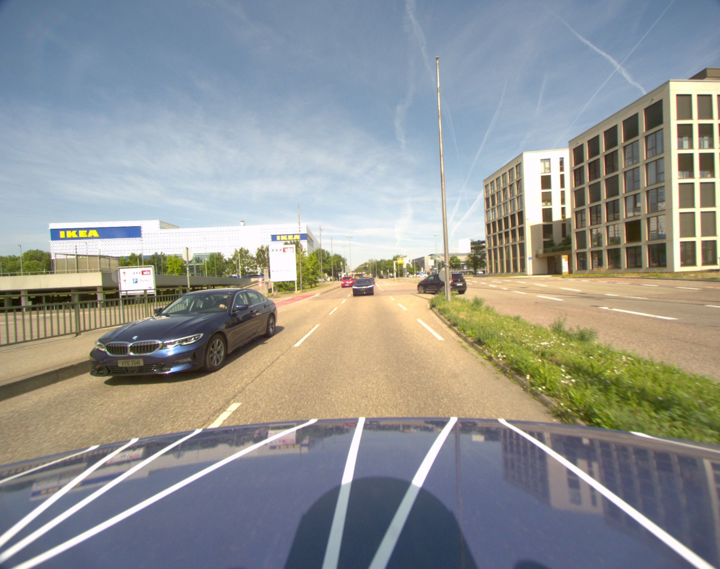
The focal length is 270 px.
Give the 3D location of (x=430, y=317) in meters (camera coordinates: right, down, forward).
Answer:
(2.56, 1.21, 9.91)

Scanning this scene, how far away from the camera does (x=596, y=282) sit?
24125mm

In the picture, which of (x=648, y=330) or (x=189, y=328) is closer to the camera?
(x=189, y=328)

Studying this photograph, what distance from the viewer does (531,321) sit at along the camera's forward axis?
27.8 feet

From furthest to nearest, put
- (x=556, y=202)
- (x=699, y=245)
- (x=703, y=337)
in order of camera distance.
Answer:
(x=556, y=202), (x=699, y=245), (x=703, y=337)

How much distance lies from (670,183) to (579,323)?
41563mm

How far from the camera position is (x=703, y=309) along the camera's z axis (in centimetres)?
978

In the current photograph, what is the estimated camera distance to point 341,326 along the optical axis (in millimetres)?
9439

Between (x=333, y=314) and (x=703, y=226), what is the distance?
158 ft

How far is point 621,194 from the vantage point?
3806cm

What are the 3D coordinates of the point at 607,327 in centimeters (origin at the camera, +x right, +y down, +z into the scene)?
(671, 116, 734)

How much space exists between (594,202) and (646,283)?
2923 cm

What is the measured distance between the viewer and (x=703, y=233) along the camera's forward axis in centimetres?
3274

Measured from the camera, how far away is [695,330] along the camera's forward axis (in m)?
6.83

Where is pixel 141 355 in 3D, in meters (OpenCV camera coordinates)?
(-3.30, 1.06, 4.13)

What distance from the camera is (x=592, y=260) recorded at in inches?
1711

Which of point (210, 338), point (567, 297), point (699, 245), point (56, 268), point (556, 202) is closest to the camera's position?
point (210, 338)

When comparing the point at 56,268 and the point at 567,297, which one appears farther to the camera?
the point at 56,268

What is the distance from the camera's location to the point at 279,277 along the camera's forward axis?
107 feet

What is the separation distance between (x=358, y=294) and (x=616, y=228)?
44.5 m

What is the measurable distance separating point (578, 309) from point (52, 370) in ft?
51.8

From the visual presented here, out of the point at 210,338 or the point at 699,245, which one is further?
the point at 699,245

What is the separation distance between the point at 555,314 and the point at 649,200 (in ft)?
136
